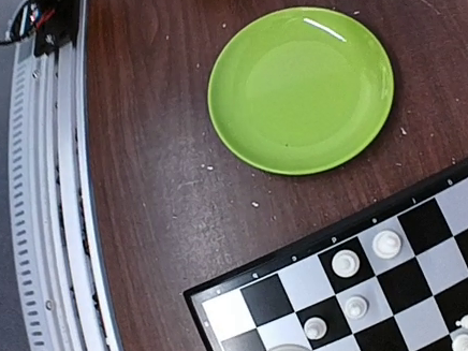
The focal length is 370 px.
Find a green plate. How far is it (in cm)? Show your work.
Location: (303, 86)
Edges: (208, 91), (393, 91)
Size in the image = 393 - 208 = 185 px
Physical size ≈ 15.0 cm
Depth = focal length × physical size / size in the image = 370 × 15.0 / 185 = 30.0 cm
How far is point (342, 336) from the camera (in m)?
0.243
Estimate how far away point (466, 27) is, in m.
0.281
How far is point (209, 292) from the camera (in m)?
0.267
